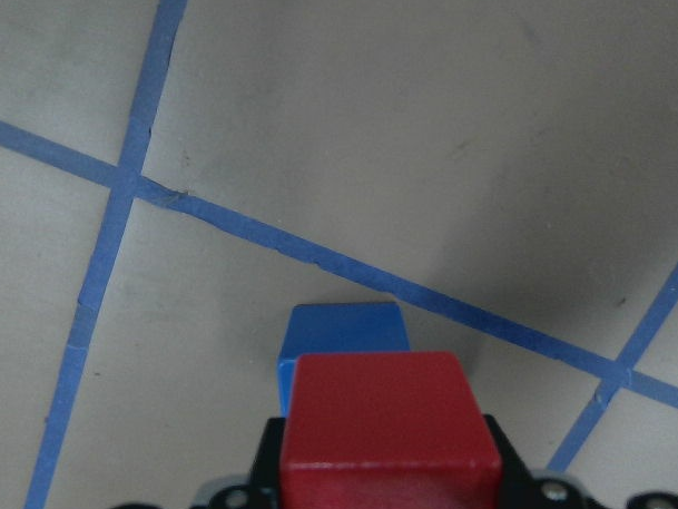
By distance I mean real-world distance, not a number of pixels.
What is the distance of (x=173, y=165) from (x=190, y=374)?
99 mm

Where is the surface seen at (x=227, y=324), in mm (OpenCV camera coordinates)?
(-51, 32, 236)

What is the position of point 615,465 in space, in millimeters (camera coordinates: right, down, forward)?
(138, 105, 255)

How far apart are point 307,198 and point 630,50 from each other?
13.9cm

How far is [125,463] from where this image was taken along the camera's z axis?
26.2cm

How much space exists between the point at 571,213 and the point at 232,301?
153mm

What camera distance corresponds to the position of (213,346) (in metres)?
0.240

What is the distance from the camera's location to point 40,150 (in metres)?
0.214

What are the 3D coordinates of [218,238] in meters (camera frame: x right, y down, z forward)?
(-0.052, -0.007, 0.224)

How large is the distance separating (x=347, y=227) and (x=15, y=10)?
154 mm

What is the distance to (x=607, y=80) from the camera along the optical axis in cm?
20.0

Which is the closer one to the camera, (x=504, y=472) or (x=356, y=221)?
(x=504, y=472)

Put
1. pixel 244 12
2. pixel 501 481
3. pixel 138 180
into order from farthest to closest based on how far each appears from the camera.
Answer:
pixel 138 180 > pixel 244 12 > pixel 501 481

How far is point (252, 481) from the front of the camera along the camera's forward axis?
0.386ft

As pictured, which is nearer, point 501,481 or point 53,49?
point 501,481

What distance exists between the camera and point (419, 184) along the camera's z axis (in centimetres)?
21.5

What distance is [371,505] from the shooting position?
116 millimetres

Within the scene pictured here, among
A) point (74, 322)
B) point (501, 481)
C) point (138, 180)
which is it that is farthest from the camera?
point (74, 322)

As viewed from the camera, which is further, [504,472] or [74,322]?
[74,322]

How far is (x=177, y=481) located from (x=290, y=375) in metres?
0.125

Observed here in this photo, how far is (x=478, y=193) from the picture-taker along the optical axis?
215 millimetres

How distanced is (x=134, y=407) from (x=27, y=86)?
0.494 ft

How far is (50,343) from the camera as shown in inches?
9.52
